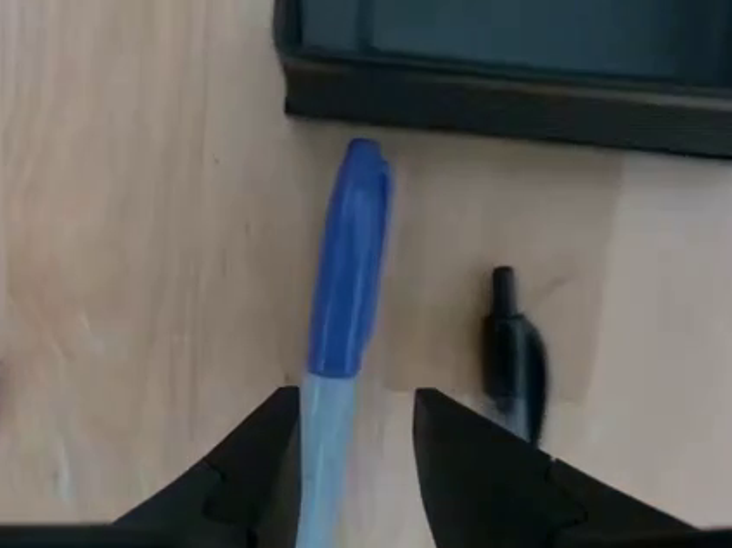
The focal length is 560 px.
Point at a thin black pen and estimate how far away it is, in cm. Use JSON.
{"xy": [514, 365], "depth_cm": 13.0}
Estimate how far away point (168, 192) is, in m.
0.132
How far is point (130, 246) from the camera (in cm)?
13.5
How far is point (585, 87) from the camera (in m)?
0.098
